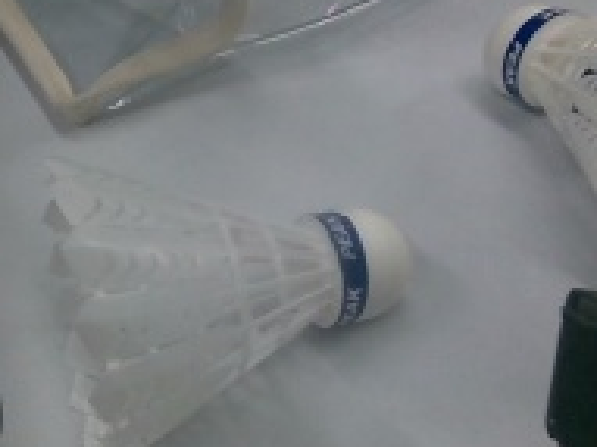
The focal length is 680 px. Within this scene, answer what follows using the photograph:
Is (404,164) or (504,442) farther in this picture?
(404,164)

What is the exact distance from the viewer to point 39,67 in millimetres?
228

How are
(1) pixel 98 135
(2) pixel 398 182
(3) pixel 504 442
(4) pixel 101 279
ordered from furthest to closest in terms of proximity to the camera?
(1) pixel 98 135 > (2) pixel 398 182 > (3) pixel 504 442 > (4) pixel 101 279

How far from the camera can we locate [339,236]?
14.6 centimetres

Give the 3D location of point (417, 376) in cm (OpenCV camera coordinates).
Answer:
(2.5, 3.4, 15.1)

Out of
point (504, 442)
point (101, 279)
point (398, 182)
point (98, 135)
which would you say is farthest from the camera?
point (98, 135)

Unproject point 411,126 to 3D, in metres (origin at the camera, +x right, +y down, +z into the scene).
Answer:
(0.032, -0.028, 0.209)

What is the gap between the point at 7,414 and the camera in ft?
0.488

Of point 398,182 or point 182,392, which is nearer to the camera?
point 182,392

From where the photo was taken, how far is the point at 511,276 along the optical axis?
169 millimetres

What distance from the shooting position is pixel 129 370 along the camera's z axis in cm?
11.0

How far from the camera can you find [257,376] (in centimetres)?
15.3

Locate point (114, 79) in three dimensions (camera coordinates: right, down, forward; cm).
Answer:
(-6.0, -4.6, 21.7)

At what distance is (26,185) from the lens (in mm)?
202

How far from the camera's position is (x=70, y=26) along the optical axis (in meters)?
0.251

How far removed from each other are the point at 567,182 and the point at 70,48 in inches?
6.65

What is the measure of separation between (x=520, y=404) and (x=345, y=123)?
0.100 m

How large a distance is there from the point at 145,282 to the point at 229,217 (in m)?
0.028

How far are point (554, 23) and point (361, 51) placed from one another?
0.065 metres

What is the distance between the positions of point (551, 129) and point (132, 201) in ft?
0.430

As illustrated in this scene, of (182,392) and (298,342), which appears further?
(298,342)

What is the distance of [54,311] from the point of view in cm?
16.9
